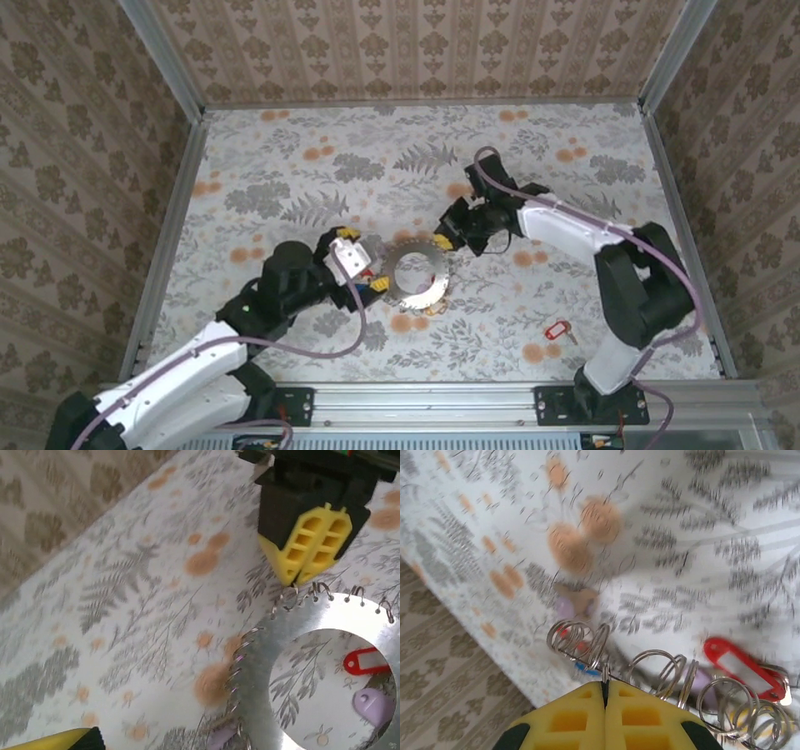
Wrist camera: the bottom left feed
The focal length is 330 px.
Does the end effector have to travel left to line up with the purple key located at [371, 703]?

Nope

what's the side-to-side gap from the fingers to the red key located at [363, 662]
[inches]

It's 3.6 inches to the right.

Need depth of the purple key located at [371, 703] from the camera. [inches]

Around 9.7 inches.

